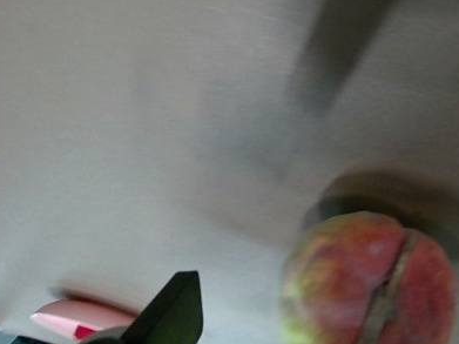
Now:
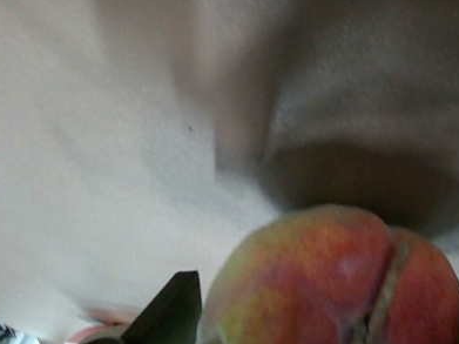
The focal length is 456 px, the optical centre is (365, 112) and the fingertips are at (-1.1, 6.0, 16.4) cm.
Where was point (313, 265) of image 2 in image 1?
[352, 246]
